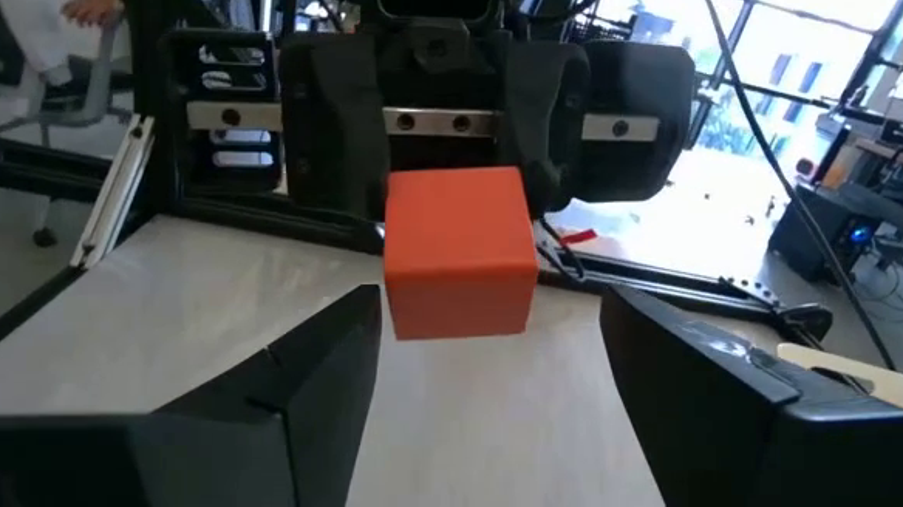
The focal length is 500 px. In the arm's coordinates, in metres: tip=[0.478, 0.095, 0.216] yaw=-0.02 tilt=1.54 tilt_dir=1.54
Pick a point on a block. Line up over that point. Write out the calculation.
Block: pixel (461, 265)
Where the gripper would land: (505, 309)
Gap right in the picture ≈ -0.013 m
Gap up in the picture ≈ -0.007 m (measured in the arm's xy plane; from this camera angle, the point appears above the landing spot)
Picture right, in the arm's axes = (cos(yaw), sin(yaw)) = (cos(-0.02), sin(-0.02)) = (1.000, -0.020)
Picture up, in the arm's axes = (-sin(yaw), cos(yaw)) = (0.020, 1.000)
Move = gap right * picture right + gap up * picture up = -0.013 * (1.000, -0.020) + (-0.007) * (0.020, 1.000) = (-0.013, -0.007) m
New position = tip + move = (0.478, 0.095) + (-0.013, -0.007) = (0.465, 0.088) m
Length of the move = sqrt((-0.013)^2 + (-0.007)^2) = 0.015 m
Lined up before the move (within 0.02 m)? 0.015 < 0.02, so yes
